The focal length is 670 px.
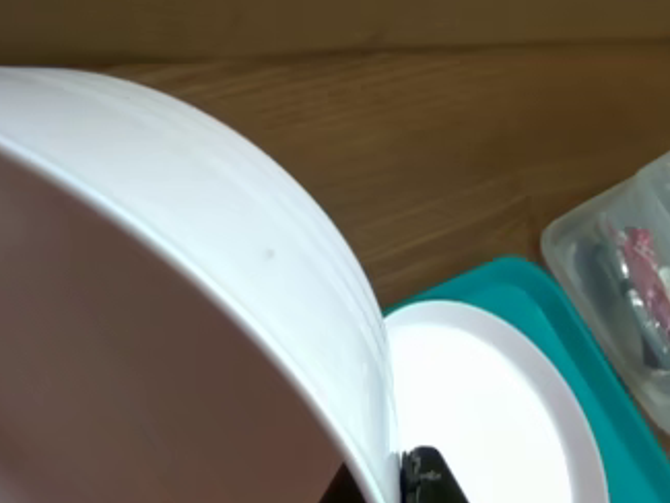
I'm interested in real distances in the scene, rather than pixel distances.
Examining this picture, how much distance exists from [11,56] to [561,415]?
36.6 cm

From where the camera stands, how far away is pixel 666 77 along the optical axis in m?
0.829

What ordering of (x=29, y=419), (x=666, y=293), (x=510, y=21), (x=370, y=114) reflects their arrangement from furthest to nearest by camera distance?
(x=510, y=21)
(x=370, y=114)
(x=666, y=293)
(x=29, y=419)

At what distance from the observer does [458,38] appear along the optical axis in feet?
1.858

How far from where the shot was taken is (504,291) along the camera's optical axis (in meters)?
0.458

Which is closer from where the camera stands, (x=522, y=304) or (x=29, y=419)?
(x=29, y=419)

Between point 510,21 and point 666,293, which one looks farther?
point 510,21

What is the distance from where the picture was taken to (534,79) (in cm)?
64.0

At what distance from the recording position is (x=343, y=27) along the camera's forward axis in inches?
18.24

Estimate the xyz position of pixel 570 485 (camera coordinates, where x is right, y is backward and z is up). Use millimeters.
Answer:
(141, -391, -140)

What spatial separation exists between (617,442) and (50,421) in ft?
1.290

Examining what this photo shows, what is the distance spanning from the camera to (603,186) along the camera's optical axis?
1.994 ft

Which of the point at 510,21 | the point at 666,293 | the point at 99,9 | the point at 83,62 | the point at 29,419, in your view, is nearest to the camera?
the point at 29,419

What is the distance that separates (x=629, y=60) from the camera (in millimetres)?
788

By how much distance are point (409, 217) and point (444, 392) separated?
0.127m

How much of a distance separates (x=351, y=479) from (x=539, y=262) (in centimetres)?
45.1

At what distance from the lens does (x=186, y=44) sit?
0.400 m

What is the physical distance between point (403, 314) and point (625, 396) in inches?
7.46

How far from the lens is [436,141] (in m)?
0.510

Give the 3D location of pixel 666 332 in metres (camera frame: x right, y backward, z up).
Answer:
(0.230, -0.446, -0.057)

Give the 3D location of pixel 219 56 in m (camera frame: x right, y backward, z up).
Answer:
(-0.072, -0.427, 0.123)

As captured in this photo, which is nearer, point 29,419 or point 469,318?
point 29,419

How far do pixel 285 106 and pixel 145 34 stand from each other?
0.340 feet
